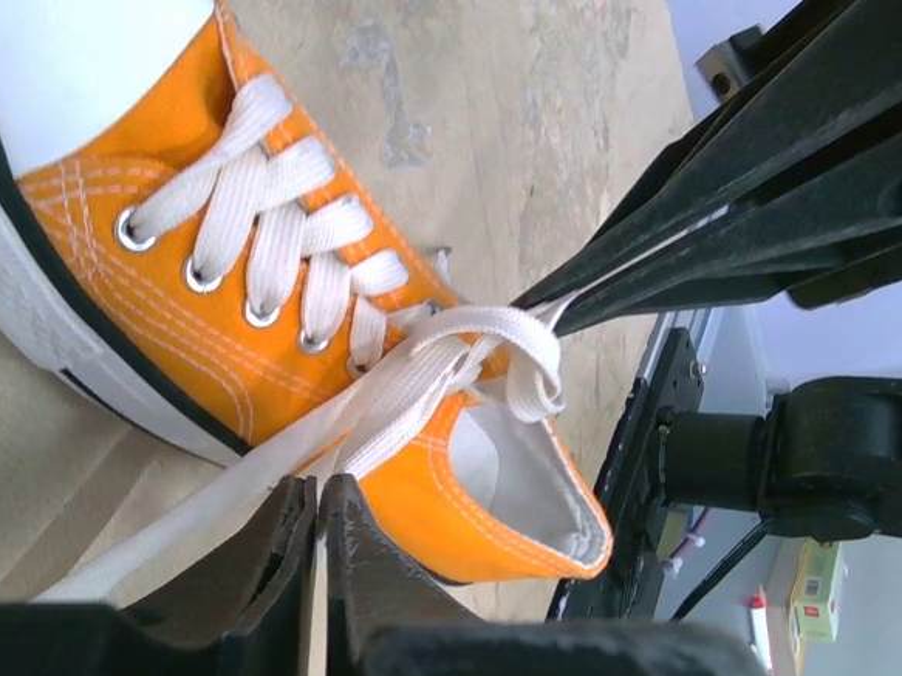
how much left or right till im lined up with the shoe
(Unit: cm)

left: 3.0

What's the remaining forward stroke to the shoe, in cm? Number only.

3.3

